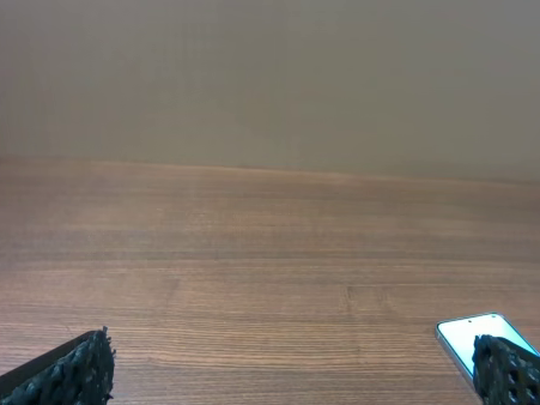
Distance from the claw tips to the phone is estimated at 283 mm.
